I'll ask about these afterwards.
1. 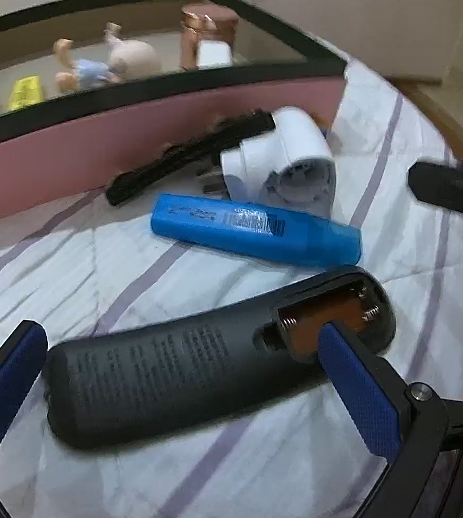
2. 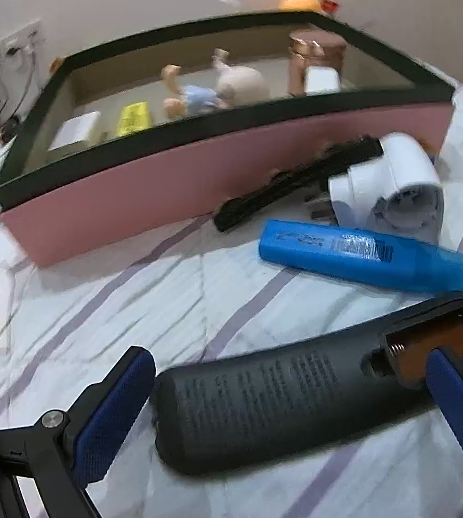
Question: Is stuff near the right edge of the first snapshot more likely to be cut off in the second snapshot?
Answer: Yes.

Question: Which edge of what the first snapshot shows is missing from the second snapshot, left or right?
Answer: Right.

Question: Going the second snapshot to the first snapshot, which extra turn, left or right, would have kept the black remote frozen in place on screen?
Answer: Left.

